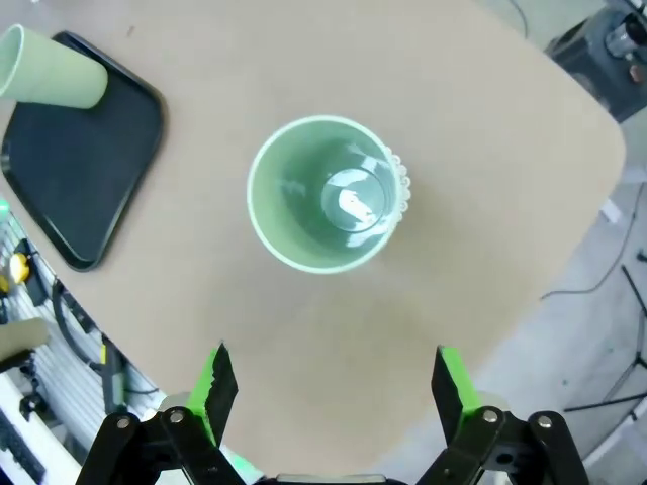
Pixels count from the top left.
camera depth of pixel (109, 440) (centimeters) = 8
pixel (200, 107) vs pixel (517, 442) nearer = pixel (517, 442)
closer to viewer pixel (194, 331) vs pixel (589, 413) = pixel (194, 331)
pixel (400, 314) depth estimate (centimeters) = 36
